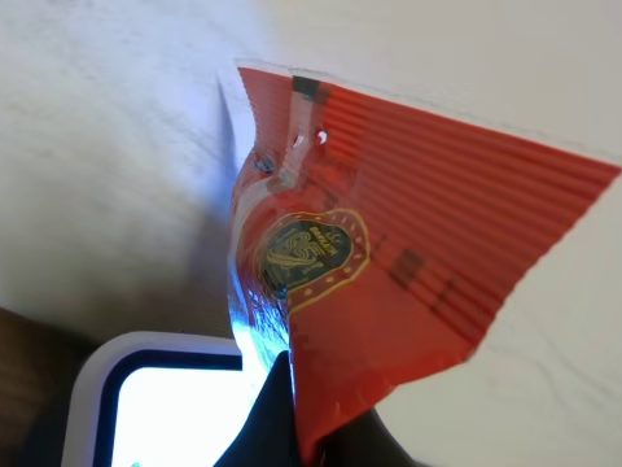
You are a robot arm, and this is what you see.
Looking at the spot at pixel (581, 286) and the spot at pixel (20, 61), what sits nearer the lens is the spot at pixel (20, 61).
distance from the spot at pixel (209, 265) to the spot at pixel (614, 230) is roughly 21 centimetres
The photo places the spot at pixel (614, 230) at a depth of 22 centimetres.
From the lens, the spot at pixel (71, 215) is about 18 centimetres away.
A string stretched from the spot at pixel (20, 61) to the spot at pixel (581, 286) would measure 29 centimetres.
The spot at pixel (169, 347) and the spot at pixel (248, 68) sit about 11 centimetres from each other.
